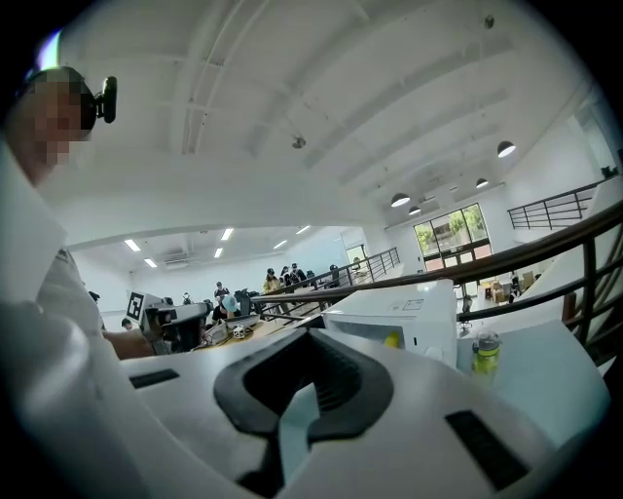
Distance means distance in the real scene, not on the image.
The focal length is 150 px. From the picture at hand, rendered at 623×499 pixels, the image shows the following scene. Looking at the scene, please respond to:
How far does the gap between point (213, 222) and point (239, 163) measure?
123.2 centimetres

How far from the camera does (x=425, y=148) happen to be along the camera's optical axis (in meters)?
2.975

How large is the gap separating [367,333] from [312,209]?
3076mm

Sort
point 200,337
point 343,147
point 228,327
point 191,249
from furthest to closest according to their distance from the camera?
point 191,249, point 343,147, point 228,327, point 200,337

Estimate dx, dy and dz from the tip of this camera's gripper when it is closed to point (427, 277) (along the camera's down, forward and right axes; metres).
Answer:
(0.046, 0.406, 0.489)

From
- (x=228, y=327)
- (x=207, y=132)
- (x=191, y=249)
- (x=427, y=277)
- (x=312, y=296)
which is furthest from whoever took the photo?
(x=191, y=249)

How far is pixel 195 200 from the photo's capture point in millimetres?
1703

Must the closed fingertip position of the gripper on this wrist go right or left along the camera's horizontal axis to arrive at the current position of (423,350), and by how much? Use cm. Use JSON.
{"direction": "right", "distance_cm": 26.0}

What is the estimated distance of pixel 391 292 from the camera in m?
0.494

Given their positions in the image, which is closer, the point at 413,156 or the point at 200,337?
the point at 200,337

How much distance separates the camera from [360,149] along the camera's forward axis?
10.154ft

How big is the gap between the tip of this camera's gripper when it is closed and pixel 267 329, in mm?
1393

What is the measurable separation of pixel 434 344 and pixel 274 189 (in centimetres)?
302.0

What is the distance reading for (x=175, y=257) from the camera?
14.602 feet

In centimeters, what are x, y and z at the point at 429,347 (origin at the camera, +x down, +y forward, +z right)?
(20.2, 23.3, 25.4)

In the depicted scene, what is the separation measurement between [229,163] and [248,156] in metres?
0.452

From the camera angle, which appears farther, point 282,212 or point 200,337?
point 282,212

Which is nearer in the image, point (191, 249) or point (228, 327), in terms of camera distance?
point (228, 327)

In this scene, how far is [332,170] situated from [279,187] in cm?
174.9

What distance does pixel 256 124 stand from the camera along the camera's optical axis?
1809mm

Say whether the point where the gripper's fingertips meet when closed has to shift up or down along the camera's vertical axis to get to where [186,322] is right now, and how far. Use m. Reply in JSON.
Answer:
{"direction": "down", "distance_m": 0.091}

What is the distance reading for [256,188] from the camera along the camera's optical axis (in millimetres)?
2417

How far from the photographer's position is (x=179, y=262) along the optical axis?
15.039 ft

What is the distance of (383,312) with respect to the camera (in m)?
0.360

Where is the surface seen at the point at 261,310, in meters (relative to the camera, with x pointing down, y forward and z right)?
(0.770, 1.858, -0.675)

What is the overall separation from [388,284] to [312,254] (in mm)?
5910

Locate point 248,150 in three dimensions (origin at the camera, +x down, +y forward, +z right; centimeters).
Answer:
(-188.6, 226.0, -115.0)
